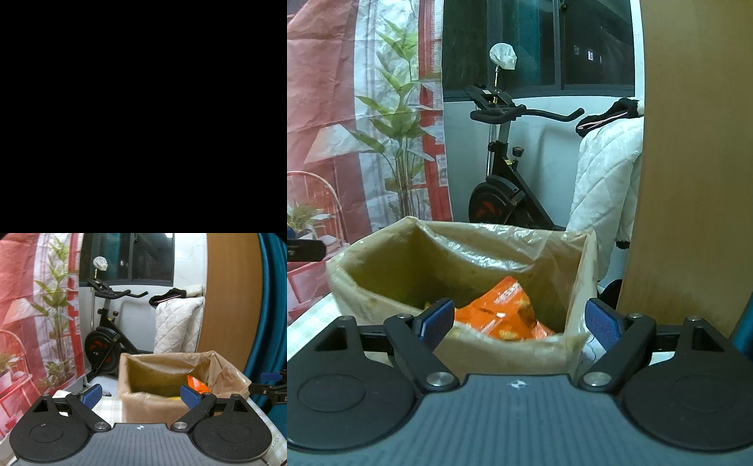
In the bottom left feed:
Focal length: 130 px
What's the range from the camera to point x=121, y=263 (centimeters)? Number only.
166.3
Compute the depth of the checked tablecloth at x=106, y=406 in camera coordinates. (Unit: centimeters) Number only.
42.2
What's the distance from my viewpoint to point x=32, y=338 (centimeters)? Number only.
58.4
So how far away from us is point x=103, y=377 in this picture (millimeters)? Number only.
1353
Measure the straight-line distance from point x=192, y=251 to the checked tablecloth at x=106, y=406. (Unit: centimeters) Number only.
155.1
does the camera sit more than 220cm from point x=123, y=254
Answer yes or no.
no
